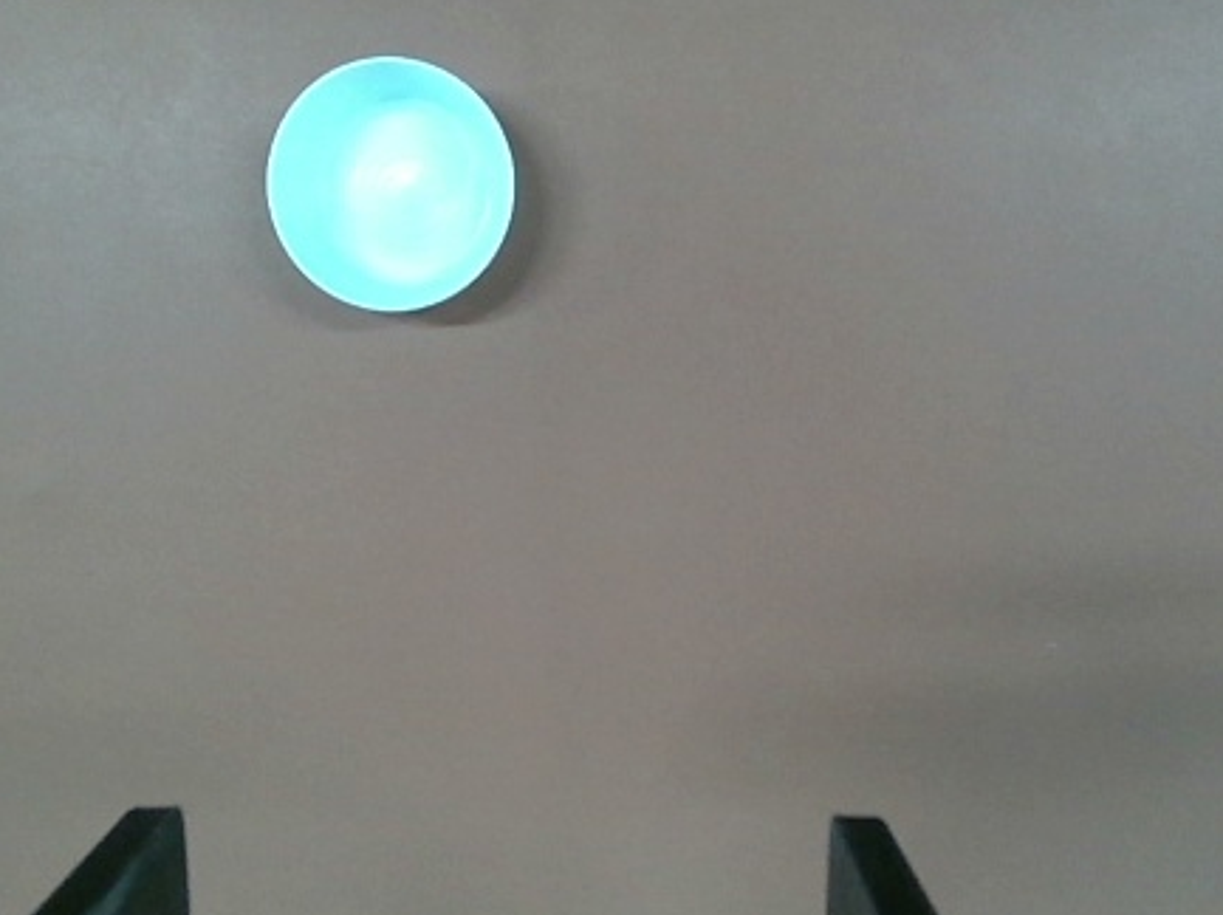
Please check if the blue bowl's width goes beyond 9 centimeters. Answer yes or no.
Yes.
